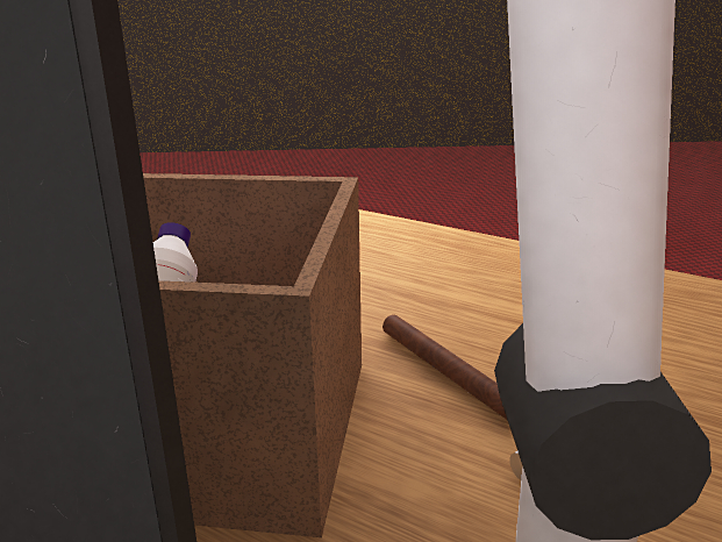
Operator: Compute the norm of the vector from pixel 217,244 to pixel 223,352. (in cm)
Robot: Straight line: 26.1cm.
Operator: how far away is pixel 111,336 from the camera in this shot
(in cm)
Robot: That's 23.3cm.
Operator: Which is nearest the camera out of pixel 56,255 and pixel 217,244?
Robot: The nearer one is pixel 56,255.
Operator: how far away is pixel 223,352 from the camera in this shot
(in cm)
Robot: The depth is 54.0cm.
Operator: Range to pixel 327,444 in cm?
Robot: Somewhere near 61.4cm.
Operator: How much distance separates the camera from pixel 586,62 in cm?
Robot: 30.7cm or so.
